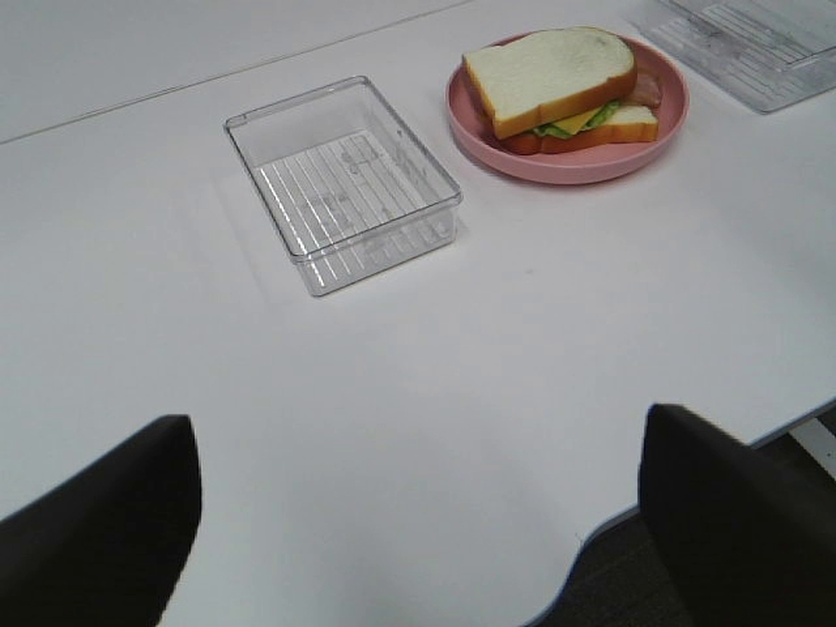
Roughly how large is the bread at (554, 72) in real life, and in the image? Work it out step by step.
True size ≈ 13.2 cm
Endpoints: (481, 97), (629, 47)
Size in pixels = √((629 - 481)² + (97 - 47)²) = 156 px
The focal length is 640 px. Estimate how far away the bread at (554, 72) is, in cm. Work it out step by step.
Depth = focal length × true size / size in pixels = 640 × 13.2 / 156 = 54.2 cm
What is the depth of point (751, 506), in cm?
8.6
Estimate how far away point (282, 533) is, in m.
0.361
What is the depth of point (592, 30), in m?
0.569
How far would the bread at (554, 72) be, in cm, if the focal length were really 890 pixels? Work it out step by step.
Depth = focal length × true size / size in pixels = 890 × 13.2 / 156 = 75.3 cm
